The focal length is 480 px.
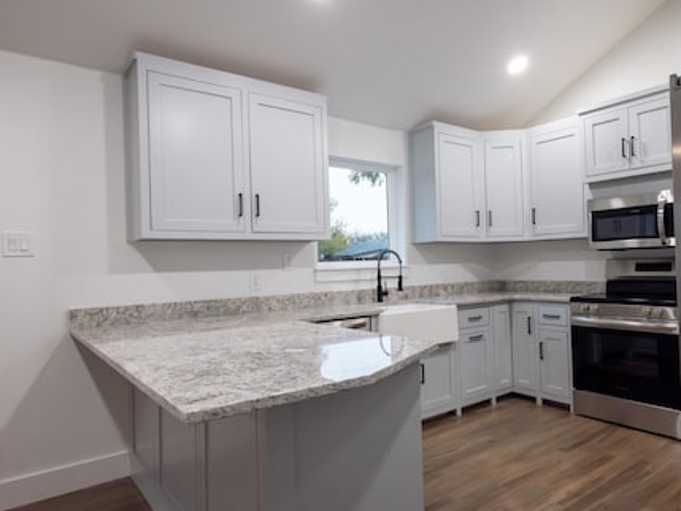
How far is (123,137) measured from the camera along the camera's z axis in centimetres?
287

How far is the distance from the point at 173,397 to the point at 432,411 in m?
2.55

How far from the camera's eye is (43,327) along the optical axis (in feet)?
8.71

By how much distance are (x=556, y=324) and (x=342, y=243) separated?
1764 mm

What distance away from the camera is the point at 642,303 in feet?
9.52

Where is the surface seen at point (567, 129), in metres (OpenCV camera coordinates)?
(1.84, -1.02, 3.68)

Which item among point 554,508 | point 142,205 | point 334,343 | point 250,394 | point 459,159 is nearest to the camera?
point 250,394

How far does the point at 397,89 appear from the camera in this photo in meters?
3.57

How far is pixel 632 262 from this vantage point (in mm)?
3502

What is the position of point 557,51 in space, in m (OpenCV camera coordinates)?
(1.76, -1.64, 3.67)

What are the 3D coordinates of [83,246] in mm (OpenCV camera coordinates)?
(-1375, -47, 2754)

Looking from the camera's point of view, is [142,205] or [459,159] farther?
[459,159]

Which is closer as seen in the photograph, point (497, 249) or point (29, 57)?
point (29, 57)

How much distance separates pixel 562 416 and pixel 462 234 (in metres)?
1.60

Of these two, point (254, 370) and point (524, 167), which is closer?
point (254, 370)

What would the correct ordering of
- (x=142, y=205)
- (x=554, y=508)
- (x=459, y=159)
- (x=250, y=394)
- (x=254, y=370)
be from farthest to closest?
(x=459, y=159) > (x=142, y=205) > (x=554, y=508) > (x=254, y=370) > (x=250, y=394)

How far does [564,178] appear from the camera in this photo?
3.72 m

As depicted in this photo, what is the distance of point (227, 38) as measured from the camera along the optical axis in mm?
2832

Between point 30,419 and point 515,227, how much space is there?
3558 millimetres

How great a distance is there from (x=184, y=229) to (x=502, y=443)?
228cm

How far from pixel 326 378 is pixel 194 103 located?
2090 mm

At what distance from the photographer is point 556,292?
4056mm

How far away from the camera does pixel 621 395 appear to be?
9.91 feet
